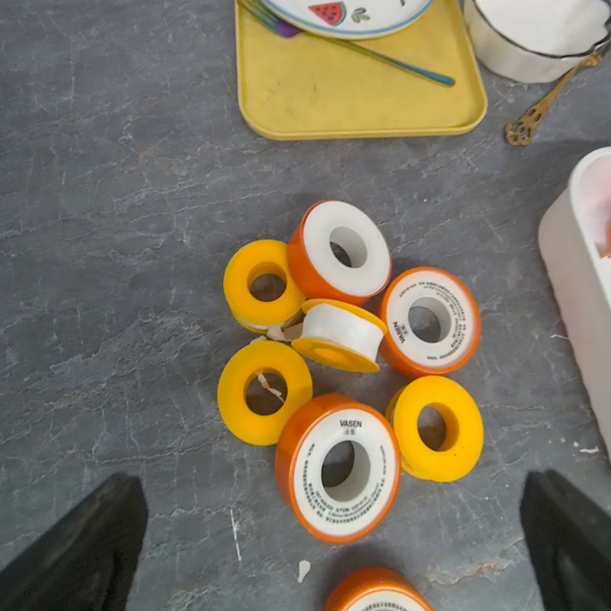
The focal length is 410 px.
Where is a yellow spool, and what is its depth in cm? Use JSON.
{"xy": [263, 357], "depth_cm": 26.4}
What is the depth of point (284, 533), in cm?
25.2
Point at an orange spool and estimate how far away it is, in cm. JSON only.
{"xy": [341, 511], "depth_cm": 23.2}
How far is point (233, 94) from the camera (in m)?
0.365
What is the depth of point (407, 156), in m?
0.360
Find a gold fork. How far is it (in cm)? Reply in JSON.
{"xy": [518, 131], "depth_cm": 37.9}
